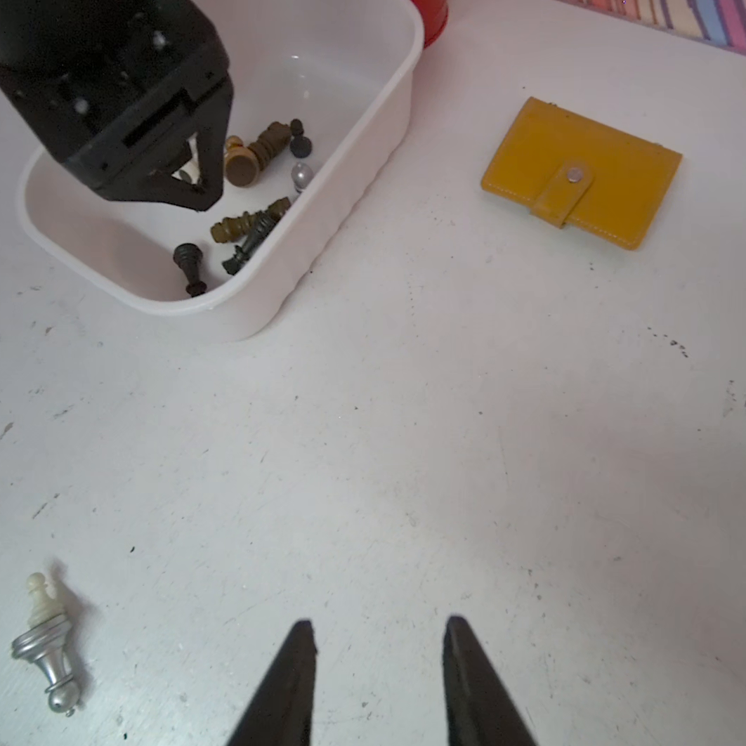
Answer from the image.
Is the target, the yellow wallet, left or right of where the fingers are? Right!
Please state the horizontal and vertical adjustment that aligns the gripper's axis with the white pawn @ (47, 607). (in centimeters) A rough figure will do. To center the white pawn @ (47, 607) on the tool axis, the gripper moves 17 cm to the left and 12 cm down.
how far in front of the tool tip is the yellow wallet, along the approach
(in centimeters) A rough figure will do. Around 26 cm to go.
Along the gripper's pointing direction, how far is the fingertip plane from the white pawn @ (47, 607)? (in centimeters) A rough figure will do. Around 10 cm to go.
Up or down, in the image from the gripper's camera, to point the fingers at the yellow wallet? It has to go up to point at the yellow wallet.
